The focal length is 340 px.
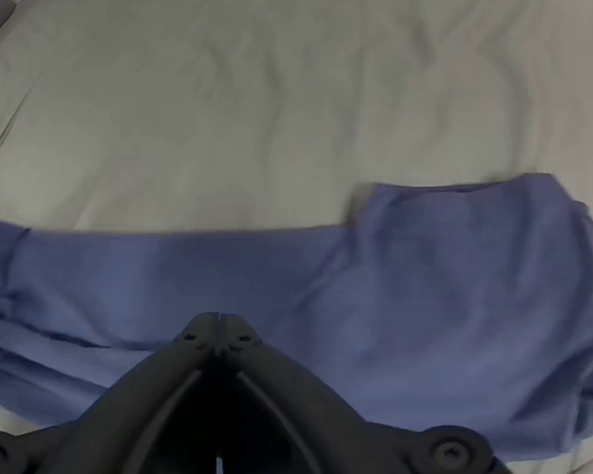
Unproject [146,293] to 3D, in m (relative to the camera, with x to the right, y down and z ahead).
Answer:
(-0.104, 0.043, 0.223)

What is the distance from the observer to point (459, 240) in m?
0.209

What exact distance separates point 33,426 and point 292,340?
0.222m

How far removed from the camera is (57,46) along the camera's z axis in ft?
1.380

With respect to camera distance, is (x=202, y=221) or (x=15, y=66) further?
(x=15, y=66)

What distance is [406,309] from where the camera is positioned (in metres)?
0.199

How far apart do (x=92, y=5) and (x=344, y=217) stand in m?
0.650

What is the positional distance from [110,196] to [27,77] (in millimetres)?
389

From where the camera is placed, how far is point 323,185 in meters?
0.246

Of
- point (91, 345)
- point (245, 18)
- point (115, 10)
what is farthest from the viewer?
point (115, 10)

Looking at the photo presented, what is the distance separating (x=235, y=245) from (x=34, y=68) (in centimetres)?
52.7

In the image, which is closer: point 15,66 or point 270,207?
point 270,207

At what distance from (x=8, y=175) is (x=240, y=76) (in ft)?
1.032

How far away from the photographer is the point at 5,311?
0.204m

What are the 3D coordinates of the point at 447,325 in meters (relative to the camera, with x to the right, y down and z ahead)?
(0.091, 0.054, 0.190)

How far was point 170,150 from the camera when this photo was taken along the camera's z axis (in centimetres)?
27.9

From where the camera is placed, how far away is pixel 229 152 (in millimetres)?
270

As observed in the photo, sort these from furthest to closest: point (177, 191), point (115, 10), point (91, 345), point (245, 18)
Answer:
point (115, 10)
point (245, 18)
point (177, 191)
point (91, 345)

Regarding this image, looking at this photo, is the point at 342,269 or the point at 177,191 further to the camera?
the point at 177,191

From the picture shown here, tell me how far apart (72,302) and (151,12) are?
0.435 m

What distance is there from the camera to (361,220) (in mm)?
229

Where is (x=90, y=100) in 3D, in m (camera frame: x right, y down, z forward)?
(-0.247, -0.163, 0.332)

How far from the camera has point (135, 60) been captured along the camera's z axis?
0.348 metres
